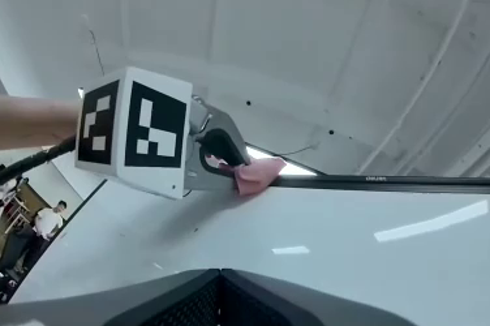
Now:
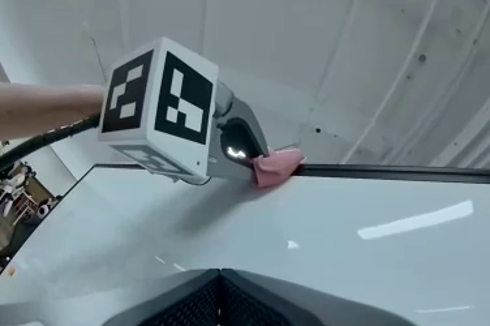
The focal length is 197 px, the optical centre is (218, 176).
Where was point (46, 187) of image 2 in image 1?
[39, 194]
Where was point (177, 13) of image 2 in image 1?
[185, 9]
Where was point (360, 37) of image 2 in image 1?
[378, 38]
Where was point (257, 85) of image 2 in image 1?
[269, 86]
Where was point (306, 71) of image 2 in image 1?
[322, 71]
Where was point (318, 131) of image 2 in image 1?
[331, 132]
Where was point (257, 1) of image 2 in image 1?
out of view
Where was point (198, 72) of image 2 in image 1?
moved
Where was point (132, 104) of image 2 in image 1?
moved
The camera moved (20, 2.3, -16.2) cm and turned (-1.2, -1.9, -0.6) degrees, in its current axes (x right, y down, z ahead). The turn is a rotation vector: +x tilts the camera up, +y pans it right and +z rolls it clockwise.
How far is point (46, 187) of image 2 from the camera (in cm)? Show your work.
Same point in image 1: (39, 194)
Lens distortion: too large to triangulate
Estimated depth ~ 519.1 cm
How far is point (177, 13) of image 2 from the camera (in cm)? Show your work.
Same point in image 1: (185, 9)
Lens distortion: too large to triangulate
Estimated depth ~ 204.3 cm
